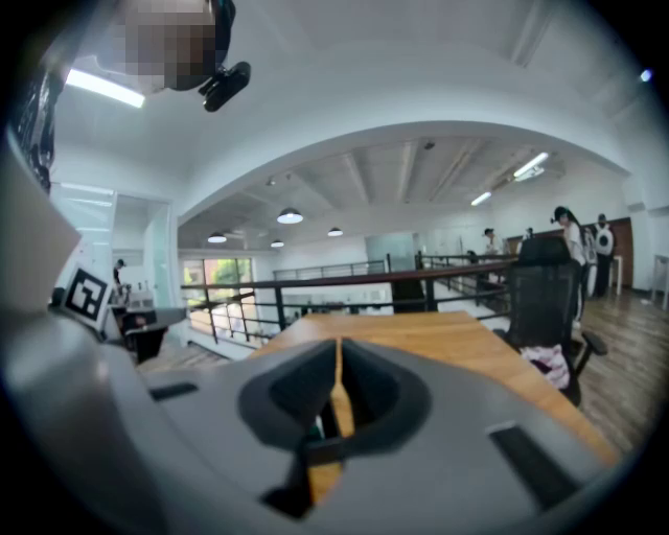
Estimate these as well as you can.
A string stretched from the point at (459, 239) to the point at (404, 329) would measure 654 cm.
The distance separating the point at (281, 183) and the point at (450, 225) is roughly 628 cm.
In camera coordinates, the point at (281, 183) has a depth of 406 cm.
